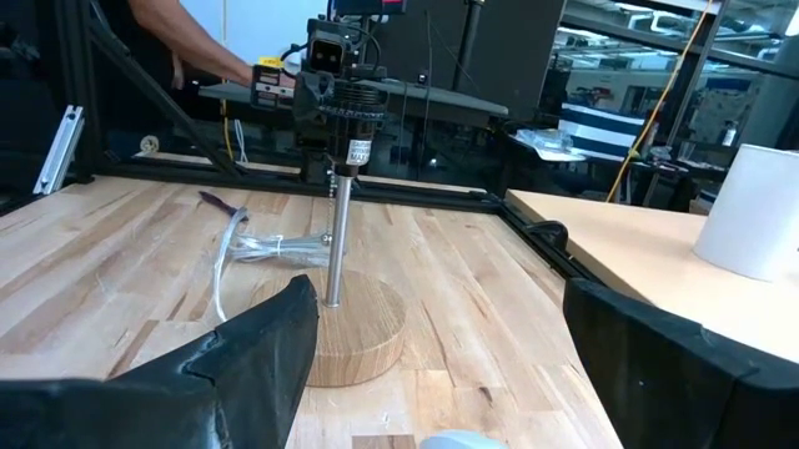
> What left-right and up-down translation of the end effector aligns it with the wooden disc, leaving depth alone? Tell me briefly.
About 5.0 centimetres left and 14.5 centimetres down.
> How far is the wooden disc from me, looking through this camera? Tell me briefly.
Roughly 34.4 centimetres from the viewpoint.
